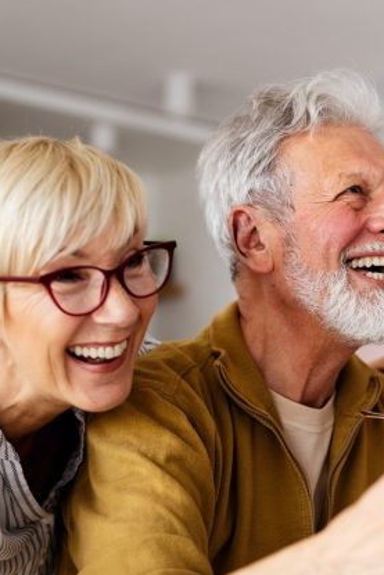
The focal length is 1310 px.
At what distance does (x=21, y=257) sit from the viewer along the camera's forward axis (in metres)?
1.23

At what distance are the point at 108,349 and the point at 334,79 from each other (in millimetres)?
599

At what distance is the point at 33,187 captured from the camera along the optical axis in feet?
4.00

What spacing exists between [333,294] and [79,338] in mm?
452

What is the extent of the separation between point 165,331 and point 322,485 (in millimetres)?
4927

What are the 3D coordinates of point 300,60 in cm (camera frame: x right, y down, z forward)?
(46, -96, 559)

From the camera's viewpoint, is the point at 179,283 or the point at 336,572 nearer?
the point at 336,572

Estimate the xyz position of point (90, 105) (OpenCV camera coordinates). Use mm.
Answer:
(-425, -766, 5634)

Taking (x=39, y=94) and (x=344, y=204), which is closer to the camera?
(x=344, y=204)

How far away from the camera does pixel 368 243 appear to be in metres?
1.61

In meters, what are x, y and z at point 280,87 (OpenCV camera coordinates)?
(0.11, -0.25, 1.68)

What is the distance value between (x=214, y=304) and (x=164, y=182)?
0.78 meters

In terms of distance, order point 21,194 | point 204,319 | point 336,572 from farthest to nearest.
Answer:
point 204,319 > point 21,194 > point 336,572

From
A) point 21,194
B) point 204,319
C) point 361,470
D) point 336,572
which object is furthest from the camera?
point 204,319

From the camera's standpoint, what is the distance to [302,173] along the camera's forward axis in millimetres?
1629

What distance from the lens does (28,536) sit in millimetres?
1296

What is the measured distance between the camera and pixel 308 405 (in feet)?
5.26

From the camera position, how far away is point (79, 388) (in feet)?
4.04

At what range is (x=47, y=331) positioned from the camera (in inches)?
47.8

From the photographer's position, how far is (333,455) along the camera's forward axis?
5.03 ft

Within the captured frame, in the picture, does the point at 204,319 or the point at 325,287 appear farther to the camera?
the point at 204,319

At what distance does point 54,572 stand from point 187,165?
199 inches

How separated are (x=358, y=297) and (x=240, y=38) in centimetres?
391
